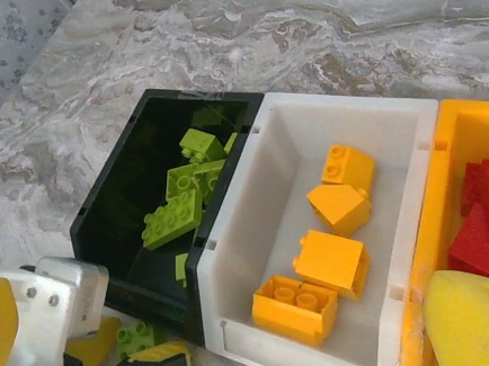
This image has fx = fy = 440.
Q1. Would cropping away the left half of this picture keep the part of the white rectangular plastic bin at x=349, y=109 in view? Answer in JSON.
A1. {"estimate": "yes"}

Q2. Which border of the frame, right or left, lies nearest the orange plastic bin at x=439, y=197? Answer in JSON.
A2. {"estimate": "right"}

Q3. Would a gripper starting at the right edge of the image have less or more risk of hitting the orange plastic bin at x=439, y=197 than one at the left edge? Answer in JSON.
A3. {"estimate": "more"}

